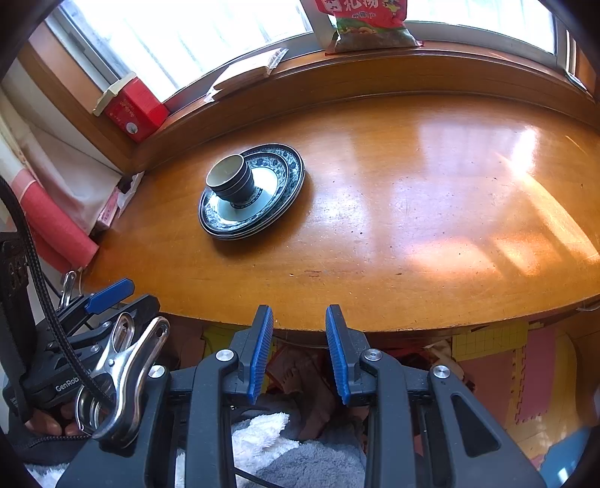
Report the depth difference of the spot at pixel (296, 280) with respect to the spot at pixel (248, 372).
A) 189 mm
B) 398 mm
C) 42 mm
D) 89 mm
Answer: A
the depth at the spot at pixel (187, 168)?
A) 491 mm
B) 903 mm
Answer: A
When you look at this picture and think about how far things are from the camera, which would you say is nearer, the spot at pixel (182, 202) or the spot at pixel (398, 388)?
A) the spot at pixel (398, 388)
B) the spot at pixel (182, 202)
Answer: A
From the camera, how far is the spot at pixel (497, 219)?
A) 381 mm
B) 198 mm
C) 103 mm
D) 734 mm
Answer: B
